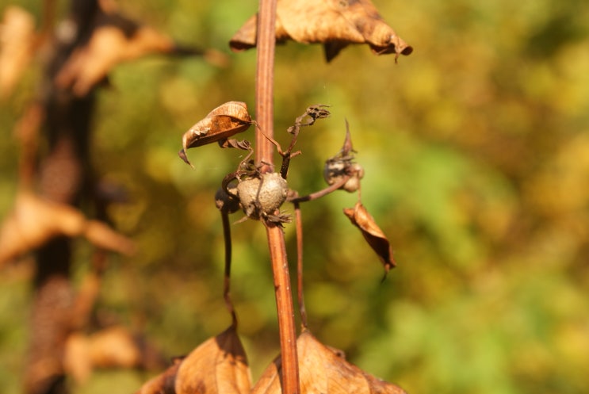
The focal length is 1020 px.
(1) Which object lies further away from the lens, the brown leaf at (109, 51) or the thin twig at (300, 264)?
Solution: Looks like the brown leaf.
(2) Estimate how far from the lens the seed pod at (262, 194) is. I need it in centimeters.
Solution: Depth: 19.4 cm.
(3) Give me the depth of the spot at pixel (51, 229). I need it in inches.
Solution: Roughly 13.6 in.
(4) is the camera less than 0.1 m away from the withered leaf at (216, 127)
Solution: no
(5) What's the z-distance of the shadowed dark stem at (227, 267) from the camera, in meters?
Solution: Looks like 0.219 m.
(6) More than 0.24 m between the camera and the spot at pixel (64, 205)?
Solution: yes
